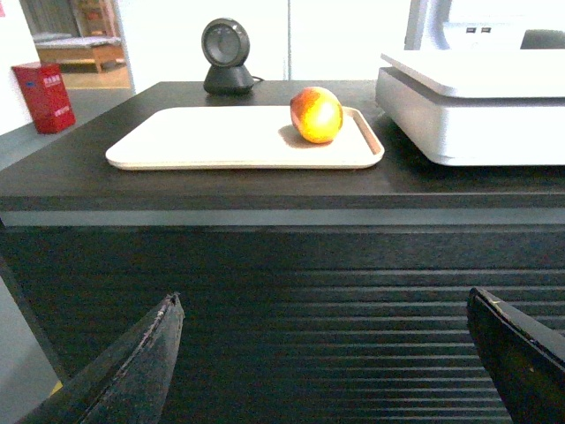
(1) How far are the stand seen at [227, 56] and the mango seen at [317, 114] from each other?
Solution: 36.3 cm
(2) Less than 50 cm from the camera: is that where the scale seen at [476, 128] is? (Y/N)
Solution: Y
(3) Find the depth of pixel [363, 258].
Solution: 34.9 cm
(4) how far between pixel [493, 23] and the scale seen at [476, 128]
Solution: 38.0 cm
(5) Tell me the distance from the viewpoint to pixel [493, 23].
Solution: 56.9 cm
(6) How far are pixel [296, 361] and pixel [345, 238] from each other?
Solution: 17.3 cm
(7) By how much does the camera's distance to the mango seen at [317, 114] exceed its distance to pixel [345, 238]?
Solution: 6.7 cm
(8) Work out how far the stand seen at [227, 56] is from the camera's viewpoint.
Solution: 67.5 cm
